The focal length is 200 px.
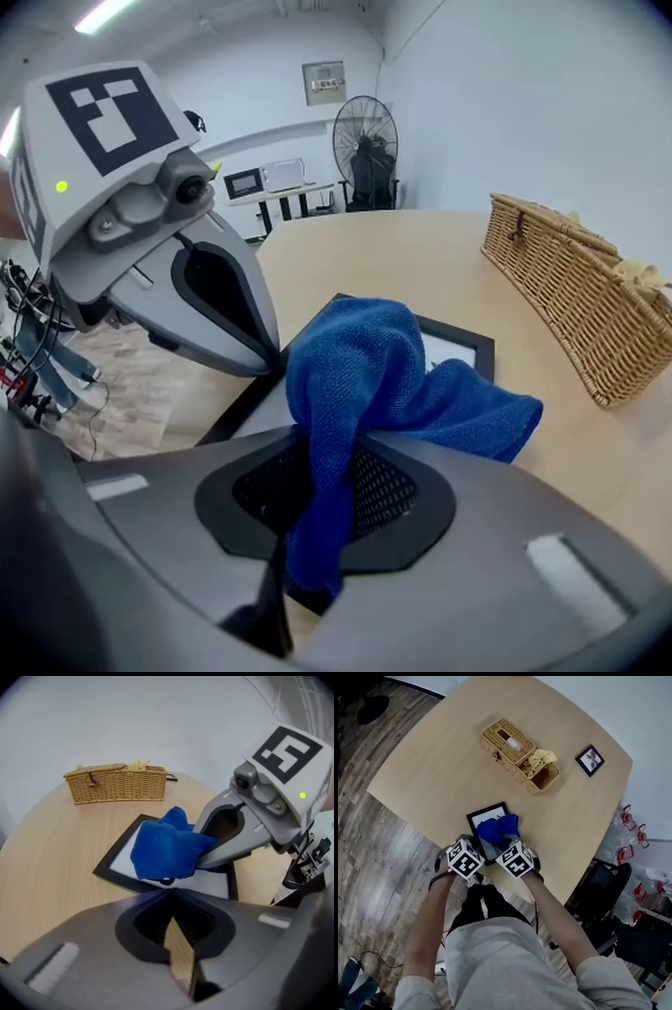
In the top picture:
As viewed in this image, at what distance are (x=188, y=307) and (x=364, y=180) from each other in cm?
218.0

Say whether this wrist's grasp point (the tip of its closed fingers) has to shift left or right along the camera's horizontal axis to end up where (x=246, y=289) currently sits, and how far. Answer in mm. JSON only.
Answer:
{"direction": "left", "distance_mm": 52}

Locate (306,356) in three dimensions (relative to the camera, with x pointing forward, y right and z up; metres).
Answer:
(0.100, -0.015, -0.010)

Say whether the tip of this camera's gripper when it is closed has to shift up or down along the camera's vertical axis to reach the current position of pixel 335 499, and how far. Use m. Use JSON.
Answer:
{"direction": "down", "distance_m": 0.034}

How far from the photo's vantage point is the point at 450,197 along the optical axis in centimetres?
110.5

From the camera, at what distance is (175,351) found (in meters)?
0.095

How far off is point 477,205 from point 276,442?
4.666 feet

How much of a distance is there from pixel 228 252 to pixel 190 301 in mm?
46

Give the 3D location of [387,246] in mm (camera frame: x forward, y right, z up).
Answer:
(313, 88, 152)

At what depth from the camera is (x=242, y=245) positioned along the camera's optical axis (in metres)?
0.129

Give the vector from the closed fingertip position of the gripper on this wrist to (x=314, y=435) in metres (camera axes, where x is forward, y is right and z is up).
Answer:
(-0.020, -0.002, 0.002)

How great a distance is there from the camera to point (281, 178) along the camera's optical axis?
1.277 metres

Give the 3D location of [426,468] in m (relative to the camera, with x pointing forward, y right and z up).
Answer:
(0.058, 0.031, -0.046)

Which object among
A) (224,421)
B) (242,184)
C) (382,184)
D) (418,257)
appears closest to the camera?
(224,421)

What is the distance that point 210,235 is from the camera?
0.108 m

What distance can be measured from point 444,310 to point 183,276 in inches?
8.53

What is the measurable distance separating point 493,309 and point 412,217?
380mm

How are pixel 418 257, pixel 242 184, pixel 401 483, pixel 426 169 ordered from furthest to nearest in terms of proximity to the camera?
pixel 242 184 > pixel 426 169 > pixel 418 257 > pixel 401 483

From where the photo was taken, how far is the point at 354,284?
23.4cm

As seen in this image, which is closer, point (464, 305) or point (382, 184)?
point (464, 305)

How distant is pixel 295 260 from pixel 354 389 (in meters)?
0.268

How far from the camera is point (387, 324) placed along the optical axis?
0.107 metres

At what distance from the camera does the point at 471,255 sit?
10.81 inches

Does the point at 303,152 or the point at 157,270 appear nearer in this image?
the point at 157,270

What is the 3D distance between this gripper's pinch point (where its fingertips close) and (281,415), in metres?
0.029

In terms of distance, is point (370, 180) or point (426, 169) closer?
point (426, 169)

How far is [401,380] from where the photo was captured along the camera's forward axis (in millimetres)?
102
